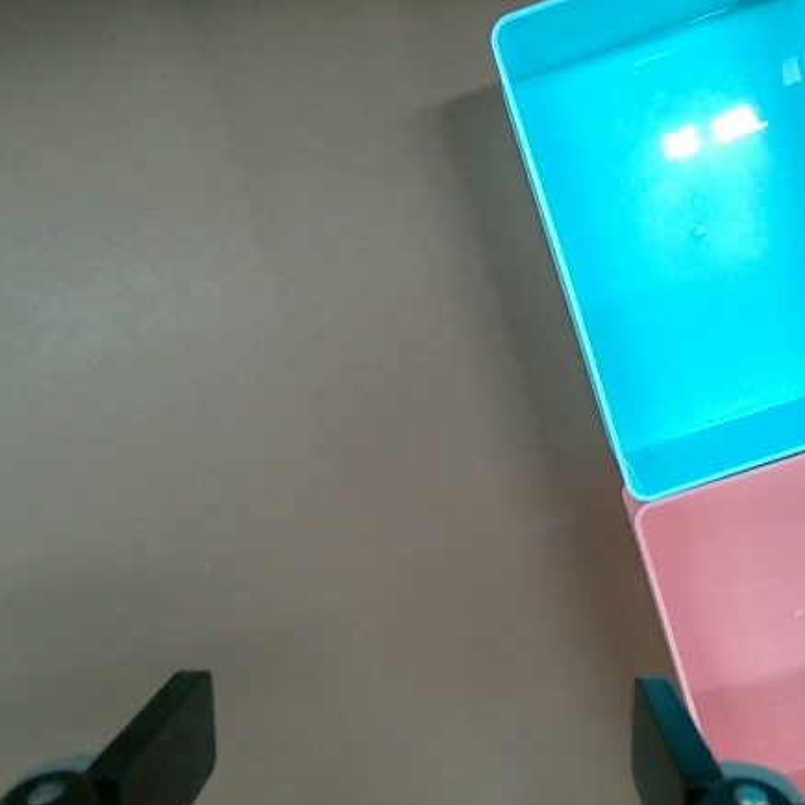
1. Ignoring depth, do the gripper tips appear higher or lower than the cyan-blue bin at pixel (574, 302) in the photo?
The gripper tips are lower in the photo.
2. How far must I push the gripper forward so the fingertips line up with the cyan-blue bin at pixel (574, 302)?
The remaining forward travel before the fingers are even with the cyan-blue bin at pixel (574, 302) is 32.1 cm.
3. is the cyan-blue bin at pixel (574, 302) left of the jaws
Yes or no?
No.
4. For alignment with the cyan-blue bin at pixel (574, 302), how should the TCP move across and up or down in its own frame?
To center the cyan-blue bin at pixel (574, 302) on the tool axis, the gripper moves 7.8 cm right and 10.8 cm up.
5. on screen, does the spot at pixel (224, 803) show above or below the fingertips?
In the image, the spot at pixel (224, 803) is below the fingertips.
